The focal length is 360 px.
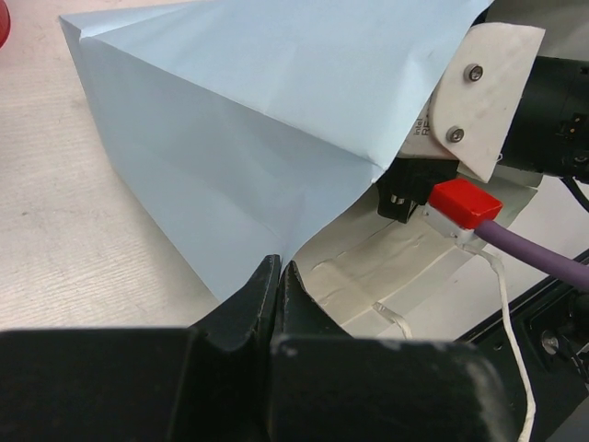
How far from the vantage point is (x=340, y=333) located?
0.077 meters

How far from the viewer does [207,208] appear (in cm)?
19.0

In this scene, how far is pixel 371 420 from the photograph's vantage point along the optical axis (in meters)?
0.029

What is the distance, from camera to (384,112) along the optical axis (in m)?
0.110

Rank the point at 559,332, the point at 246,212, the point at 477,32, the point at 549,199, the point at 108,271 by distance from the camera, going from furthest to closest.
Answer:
the point at 549,199
the point at 559,332
the point at 108,271
the point at 246,212
the point at 477,32

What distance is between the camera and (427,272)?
22.5cm

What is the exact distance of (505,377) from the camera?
42.3cm

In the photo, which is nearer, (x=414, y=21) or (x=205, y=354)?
(x=205, y=354)

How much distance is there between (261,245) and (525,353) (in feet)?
1.456

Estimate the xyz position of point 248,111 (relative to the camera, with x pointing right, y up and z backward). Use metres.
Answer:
(-0.017, 0.044, -0.140)

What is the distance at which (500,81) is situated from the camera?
0.388 ft

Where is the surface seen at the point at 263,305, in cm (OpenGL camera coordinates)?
(-0.7, -2.1, -9.4)

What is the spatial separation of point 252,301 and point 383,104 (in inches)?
2.78

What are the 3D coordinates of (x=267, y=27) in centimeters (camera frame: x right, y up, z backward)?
(-1.0, 8.0, -14.5)

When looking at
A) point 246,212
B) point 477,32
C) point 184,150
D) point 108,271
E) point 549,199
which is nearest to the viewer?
point 477,32

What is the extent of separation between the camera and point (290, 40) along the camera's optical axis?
0.137 m

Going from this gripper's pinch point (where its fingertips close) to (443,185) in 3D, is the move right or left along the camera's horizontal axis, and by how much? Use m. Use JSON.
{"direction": "right", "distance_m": 0.061}

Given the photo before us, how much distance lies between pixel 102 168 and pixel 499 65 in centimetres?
30.9

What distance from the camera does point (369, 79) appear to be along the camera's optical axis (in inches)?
4.56

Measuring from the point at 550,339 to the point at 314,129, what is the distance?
1.634 ft

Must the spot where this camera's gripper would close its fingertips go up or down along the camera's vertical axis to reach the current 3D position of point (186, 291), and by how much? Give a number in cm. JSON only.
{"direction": "down", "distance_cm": 4.1}

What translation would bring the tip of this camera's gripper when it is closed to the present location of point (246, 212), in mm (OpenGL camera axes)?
(-16, 23, -16)

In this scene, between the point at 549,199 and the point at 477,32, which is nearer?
the point at 477,32

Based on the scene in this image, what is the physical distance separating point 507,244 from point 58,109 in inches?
14.06

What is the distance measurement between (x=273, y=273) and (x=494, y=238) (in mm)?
75

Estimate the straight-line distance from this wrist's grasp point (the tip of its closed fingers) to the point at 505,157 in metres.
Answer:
0.121

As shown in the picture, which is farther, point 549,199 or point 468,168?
point 549,199
